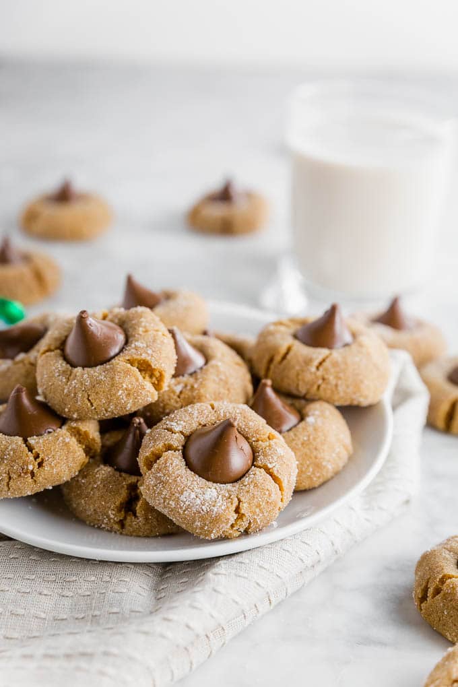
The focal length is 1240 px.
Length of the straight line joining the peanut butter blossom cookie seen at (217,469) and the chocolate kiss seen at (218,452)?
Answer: Around 0.6 cm.
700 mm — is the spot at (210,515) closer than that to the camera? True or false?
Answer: true
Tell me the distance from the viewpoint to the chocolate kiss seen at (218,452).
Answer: The depth is 39.3 cm.
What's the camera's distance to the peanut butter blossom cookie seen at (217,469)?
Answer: Roughly 39.5 cm.
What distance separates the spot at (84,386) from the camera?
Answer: It's roughly 41.1 cm from the lens.
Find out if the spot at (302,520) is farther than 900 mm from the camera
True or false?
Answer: false
